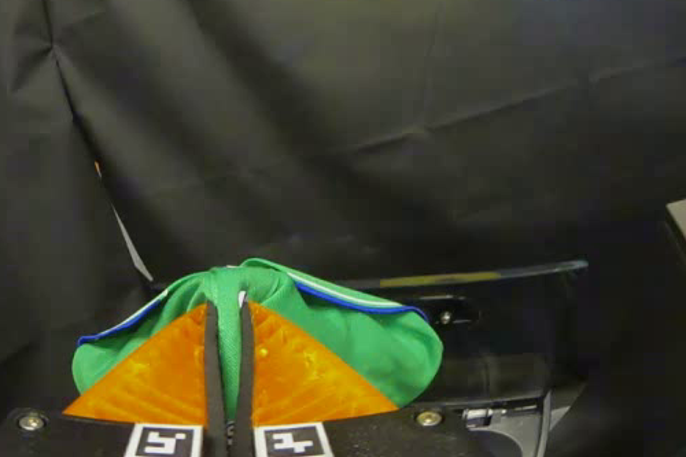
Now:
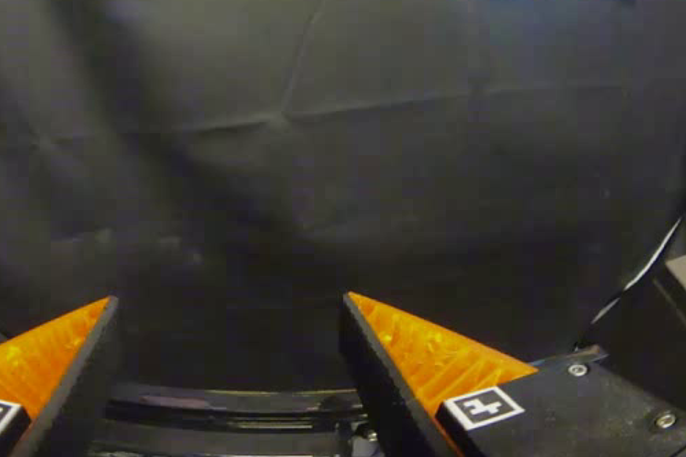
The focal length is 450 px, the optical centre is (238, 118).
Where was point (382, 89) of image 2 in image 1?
[501, 95]
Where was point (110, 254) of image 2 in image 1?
[300, 253]
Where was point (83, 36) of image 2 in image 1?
[262, 89]
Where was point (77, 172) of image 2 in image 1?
[275, 191]
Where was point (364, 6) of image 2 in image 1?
[471, 30]
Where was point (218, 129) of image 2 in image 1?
[378, 145]
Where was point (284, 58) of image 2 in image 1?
[419, 83]
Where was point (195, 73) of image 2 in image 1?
[353, 105]
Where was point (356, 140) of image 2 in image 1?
[488, 140]
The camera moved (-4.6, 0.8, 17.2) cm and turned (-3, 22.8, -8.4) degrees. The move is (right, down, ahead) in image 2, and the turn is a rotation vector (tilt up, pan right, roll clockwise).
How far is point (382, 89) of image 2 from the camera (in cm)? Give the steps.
Same point in image 1: (501, 95)
Lens distortion: too large to triangulate
Depth by eye ≈ 59.9 cm
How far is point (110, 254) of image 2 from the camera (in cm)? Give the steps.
Same point in image 1: (300, 253)
Lens distortion: too large to triangulate
Depth by eye ≈ 61.8 cm
